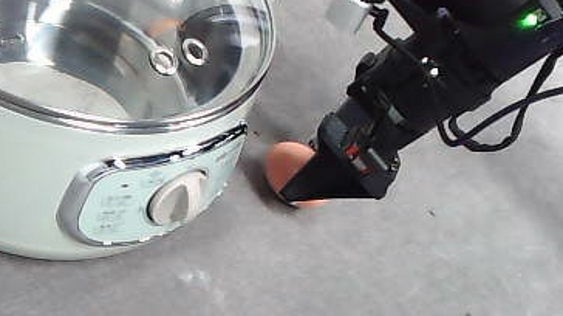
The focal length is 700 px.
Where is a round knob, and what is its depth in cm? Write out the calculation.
Position in the image: (178, 200)
Edges: (148, 215), (202, 188)
Apparent size = sqrt((202 - 148)^2 + (215 - 188)^2) = 60 px
Physical size: about 3.4 cm
Distance = focal length * physical size / apparent size = 700 * 3.4 / 60 = 39.7 cm
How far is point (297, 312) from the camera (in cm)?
48.6
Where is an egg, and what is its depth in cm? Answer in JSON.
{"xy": [288, 157], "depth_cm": 52.6}
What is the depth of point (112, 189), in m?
0.365
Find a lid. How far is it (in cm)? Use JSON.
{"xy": [175, 25], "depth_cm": 48.8}
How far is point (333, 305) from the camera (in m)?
0.501
